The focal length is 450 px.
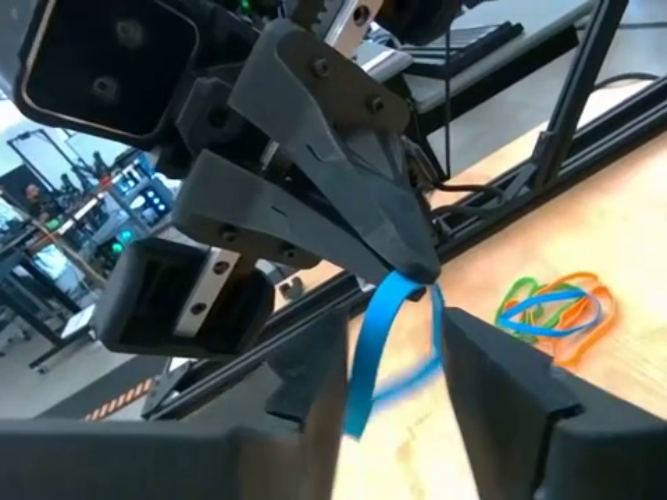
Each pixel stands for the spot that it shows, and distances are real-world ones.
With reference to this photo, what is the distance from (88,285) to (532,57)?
4.010m

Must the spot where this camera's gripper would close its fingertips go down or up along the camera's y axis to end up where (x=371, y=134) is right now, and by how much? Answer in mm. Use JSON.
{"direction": "up", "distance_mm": 58}

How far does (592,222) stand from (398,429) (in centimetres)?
25.5

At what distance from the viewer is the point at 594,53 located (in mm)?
414

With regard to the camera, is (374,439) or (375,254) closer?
(375,254)

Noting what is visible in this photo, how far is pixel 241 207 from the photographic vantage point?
141 millimetres

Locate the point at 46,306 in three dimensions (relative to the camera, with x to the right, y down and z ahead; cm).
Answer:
(-232.1, 45.7, 374.7)

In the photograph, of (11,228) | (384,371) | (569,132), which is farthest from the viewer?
(11,228)

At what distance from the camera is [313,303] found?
1.756ft

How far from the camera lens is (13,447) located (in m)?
0.036

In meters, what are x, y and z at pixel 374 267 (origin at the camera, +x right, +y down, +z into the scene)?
(0.010, 0.004, 0.109)

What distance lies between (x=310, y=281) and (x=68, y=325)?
3.864 metres

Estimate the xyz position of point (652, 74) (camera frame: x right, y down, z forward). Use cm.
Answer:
(39.4, -21.7, 53.1)

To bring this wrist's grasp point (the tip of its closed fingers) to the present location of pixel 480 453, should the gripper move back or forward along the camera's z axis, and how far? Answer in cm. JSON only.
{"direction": "back", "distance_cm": 2.5}

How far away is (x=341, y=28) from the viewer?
0.477ft

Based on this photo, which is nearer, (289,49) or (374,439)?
(289,49)

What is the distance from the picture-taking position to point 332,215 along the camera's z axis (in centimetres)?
12.4

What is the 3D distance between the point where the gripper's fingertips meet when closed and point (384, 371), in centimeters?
30.6

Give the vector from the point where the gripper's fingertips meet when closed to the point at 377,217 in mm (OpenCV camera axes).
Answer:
(-5, -28, 1)

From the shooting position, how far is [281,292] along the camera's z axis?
60.9cm

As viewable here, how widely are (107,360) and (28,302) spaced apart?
1051mm

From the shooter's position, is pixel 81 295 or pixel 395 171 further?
pixel 81 295

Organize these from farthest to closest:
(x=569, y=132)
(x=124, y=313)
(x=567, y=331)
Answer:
1. (x=569, y=132)
2. (x=567, y=331)
3. (x=124, y=313)

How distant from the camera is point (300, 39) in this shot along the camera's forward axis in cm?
12.9

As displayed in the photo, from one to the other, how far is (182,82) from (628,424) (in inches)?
6.09

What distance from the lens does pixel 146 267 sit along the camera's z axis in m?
0.164

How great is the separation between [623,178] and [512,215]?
4.31 inches
